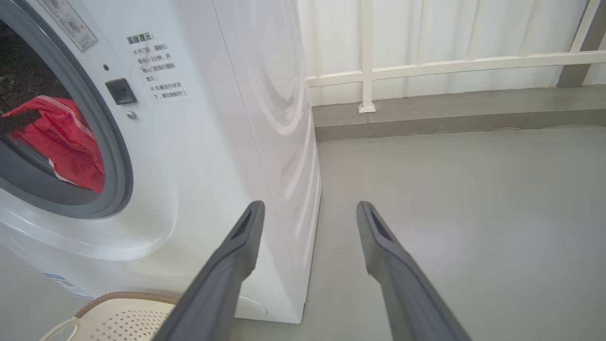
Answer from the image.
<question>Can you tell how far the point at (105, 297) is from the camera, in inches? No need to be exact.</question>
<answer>About 17 inches</answer>
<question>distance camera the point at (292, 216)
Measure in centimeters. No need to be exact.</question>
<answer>About 41 centimeters</answer>
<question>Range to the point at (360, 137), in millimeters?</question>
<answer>About 1048 millimeters</answer>
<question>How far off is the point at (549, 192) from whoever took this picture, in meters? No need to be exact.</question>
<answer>About 0.62 meters</answer>
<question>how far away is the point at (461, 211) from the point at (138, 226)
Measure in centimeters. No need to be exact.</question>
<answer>About 74 centimeters</answer>
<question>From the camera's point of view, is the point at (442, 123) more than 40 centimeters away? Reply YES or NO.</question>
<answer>YES</answer>
